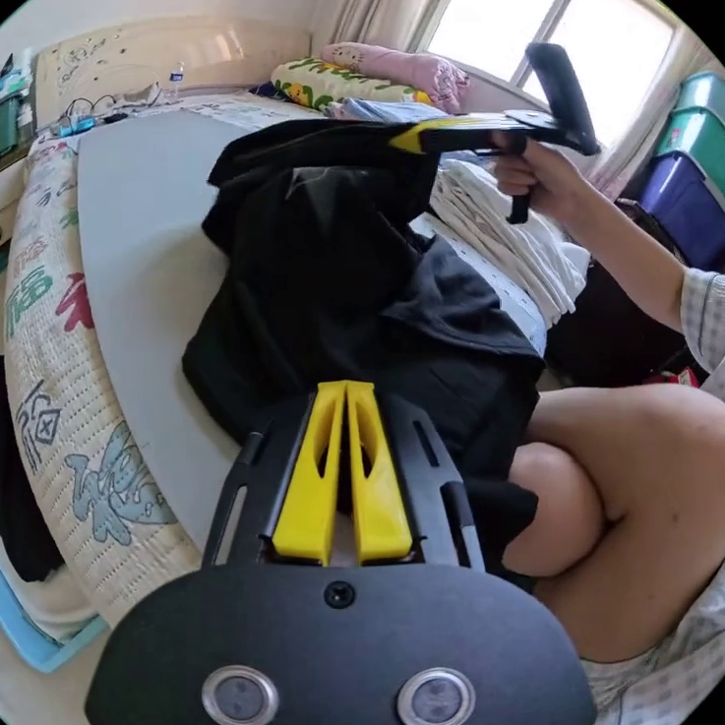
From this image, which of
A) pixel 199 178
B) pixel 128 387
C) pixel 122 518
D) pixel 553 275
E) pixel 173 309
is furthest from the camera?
pixel 553 275

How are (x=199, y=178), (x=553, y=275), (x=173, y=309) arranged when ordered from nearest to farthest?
(x=173, y=309)
(x=199, y=178)
(x=553, y=275)

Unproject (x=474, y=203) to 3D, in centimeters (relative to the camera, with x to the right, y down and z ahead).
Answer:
(25.4, -35.9, 53.7)

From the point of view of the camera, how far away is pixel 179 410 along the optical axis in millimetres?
175

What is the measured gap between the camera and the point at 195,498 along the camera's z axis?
0.482 ft

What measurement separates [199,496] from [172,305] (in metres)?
0.178

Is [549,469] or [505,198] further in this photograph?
[505,198]

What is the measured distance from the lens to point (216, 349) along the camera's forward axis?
19.2 cm

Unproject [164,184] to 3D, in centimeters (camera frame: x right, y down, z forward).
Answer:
(-34.1, -32.1, 34.8)

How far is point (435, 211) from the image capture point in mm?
582

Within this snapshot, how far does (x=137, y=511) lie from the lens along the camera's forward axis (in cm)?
13.2

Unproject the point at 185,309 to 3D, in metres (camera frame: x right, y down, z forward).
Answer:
(-0.166, -0.052, 0.225)

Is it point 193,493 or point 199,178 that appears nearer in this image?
point 193,493

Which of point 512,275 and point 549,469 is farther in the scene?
point 512,275

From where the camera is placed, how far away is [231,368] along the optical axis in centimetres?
18.9

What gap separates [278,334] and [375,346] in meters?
0.075

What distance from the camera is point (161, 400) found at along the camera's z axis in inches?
6.85

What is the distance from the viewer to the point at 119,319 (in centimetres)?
19.5

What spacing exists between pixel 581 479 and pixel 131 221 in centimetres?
63.8

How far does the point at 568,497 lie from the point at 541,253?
20.70 inches

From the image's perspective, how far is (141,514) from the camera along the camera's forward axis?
13.2 cm

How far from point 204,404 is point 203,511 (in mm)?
78

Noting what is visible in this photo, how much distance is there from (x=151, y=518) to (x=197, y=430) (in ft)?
0.241
